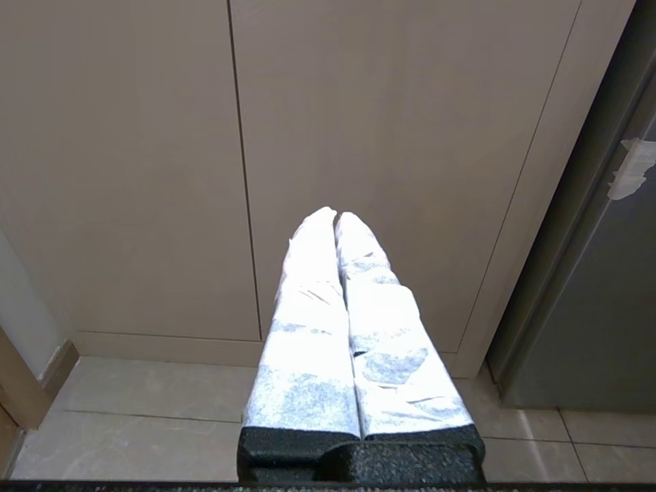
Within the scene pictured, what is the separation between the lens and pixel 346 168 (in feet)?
2.452

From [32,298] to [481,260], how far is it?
0.927m

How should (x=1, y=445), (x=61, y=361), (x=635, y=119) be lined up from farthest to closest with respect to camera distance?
1. (x=61, y=361)
2. (x=1, y=445)
3. (x=635, y=119)

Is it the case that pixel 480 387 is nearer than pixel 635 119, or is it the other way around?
pixel 635 119

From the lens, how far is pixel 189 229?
828 mm

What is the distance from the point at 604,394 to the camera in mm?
1012

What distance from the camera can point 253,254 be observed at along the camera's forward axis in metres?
0.869

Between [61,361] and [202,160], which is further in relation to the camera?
[61,361]

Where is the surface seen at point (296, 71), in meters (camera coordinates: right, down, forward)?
(-0.049, -0.252, 0.648)

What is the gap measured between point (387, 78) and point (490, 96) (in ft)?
0.506

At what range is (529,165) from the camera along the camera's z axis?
0.747m

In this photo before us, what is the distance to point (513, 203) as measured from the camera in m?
0.793

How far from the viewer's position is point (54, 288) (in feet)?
3.046

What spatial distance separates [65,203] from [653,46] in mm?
929

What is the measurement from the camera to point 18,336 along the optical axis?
882mm

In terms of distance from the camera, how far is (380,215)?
0.809 m

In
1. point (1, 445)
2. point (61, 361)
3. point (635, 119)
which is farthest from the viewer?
point (61, 361)

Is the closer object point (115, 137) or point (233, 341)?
point (115, 137)

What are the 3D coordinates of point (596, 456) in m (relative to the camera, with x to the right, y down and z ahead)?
(0.561, 0.444, 0.999)

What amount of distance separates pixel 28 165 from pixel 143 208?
0.199m

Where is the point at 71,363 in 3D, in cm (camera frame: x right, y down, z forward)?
(-63.7, 29.0, 106.5)

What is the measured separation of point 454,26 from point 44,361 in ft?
3.441

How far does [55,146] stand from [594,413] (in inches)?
48.73
